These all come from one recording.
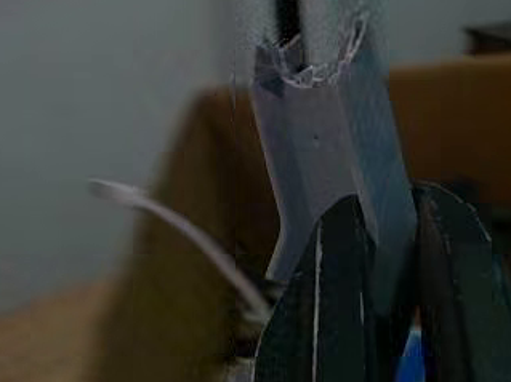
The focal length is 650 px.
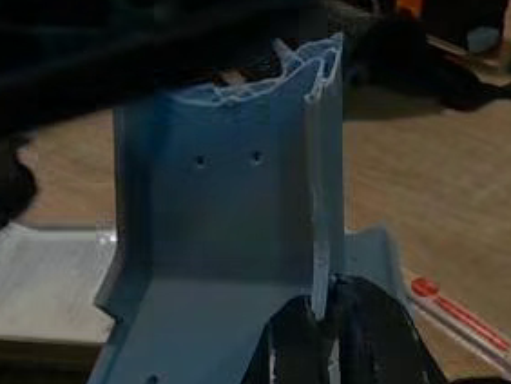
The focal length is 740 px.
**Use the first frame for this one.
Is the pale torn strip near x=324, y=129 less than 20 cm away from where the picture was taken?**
yes

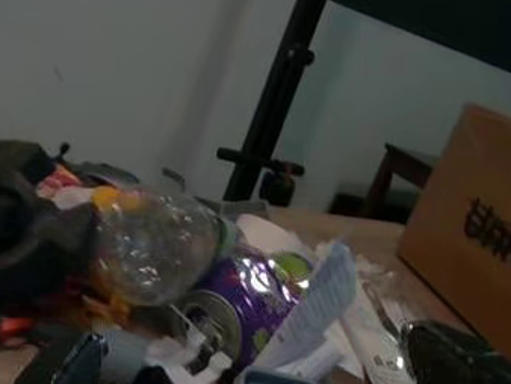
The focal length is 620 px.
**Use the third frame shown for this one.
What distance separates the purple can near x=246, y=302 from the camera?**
34.5 cm

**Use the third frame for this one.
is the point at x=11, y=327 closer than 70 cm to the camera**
yes

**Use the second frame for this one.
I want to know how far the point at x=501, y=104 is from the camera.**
42.6 cm

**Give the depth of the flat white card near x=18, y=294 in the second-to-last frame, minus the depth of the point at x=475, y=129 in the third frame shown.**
-38.8 cm

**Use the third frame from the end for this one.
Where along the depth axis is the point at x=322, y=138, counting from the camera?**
10.4 cm

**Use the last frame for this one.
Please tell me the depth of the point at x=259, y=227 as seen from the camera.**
46.1 cm

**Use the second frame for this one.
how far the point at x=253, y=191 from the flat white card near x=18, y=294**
15.5 cm

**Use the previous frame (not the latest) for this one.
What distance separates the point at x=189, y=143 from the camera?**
14.3 cm

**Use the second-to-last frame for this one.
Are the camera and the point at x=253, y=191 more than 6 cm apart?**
yes

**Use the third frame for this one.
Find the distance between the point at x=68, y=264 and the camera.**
30.2 cm

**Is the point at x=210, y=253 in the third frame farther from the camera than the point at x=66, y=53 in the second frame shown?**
yes

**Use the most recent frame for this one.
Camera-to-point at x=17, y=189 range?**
31.1 cm

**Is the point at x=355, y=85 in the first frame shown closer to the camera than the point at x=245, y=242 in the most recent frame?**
yes

